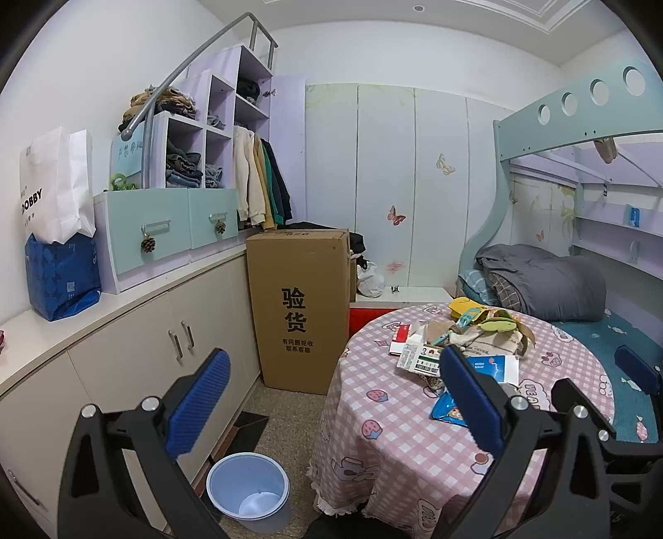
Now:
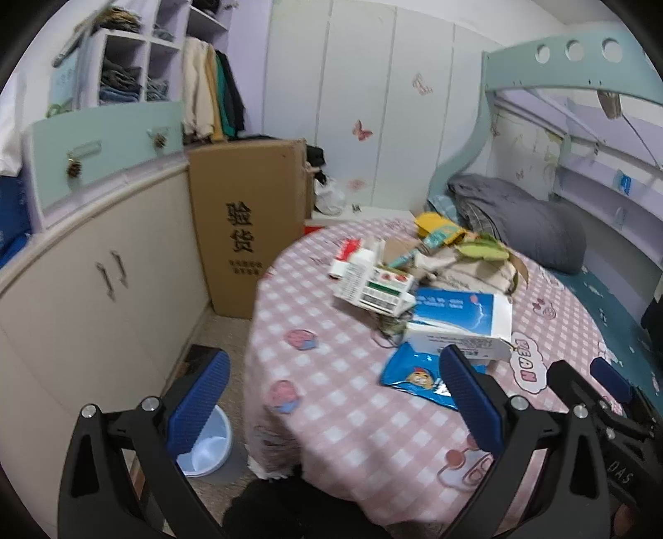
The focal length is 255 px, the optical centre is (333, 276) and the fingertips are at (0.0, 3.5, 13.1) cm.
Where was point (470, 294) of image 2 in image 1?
[488, 357]
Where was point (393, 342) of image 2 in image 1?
[437, 393]
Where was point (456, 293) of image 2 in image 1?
[479, 358]
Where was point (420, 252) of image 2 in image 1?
[453, 331]
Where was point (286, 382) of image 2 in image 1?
[372, 420]
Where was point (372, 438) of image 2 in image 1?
[428, 448]
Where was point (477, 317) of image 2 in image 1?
[494, 372]
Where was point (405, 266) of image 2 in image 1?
[443, 343]
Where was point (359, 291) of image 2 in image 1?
[414, 362]
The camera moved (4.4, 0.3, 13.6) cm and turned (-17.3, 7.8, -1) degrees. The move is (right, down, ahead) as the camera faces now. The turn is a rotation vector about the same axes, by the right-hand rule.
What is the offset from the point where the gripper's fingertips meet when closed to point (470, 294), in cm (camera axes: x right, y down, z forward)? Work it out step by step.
Same point in image 1: (488, 357)
Lens distortion: too large to triangulate
Depth ≈ 26.0 cm
Right of the camera ≈ 15.5 cm
Down from the camera ≈ 2.0 cm
Offset = (right, down, depth) − fingertips = (15.5, 2.0, 26.0) − (0.0, 3.5, 13.1) = (15.5, -1.5, 12.9) cm
Would the fingertips close on that exact spot? no
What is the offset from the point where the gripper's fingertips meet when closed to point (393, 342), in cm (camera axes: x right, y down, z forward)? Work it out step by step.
Same point in image 1: (437, 393)
Lens distortion: too large to triangulate
Depth ≈ 24.7 cm
Right of the camera ≈ 6.1 cm
Down from the camera ≈ 6.6 cm
Offset = (right, down, depth) − fingertips = (6.1, 6.6, 24.7) − (0.0, 3.5, 13.1) = (6.1, 3.1, 11.6) cm
Would the fingertips close on that exact spot? no
